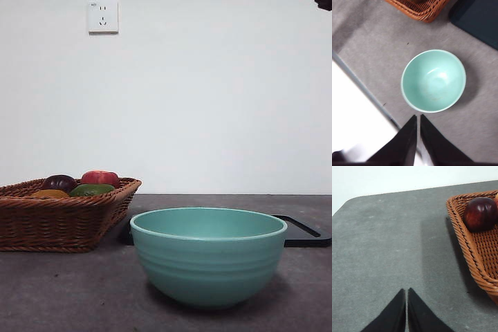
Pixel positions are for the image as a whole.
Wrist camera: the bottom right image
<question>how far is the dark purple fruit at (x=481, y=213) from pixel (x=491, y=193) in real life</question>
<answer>8.8 centimeters</answer>
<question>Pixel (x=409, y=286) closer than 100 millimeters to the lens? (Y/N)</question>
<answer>N</answer>
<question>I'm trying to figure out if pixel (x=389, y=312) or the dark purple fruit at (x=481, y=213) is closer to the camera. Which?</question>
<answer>pixel (x=389, y=312)</answer>
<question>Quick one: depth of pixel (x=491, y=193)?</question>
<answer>40.4 centimeters</answer>
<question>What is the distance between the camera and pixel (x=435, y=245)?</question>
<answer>37.4 centimeters</answer>
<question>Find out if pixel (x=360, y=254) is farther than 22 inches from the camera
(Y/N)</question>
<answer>N</answer>
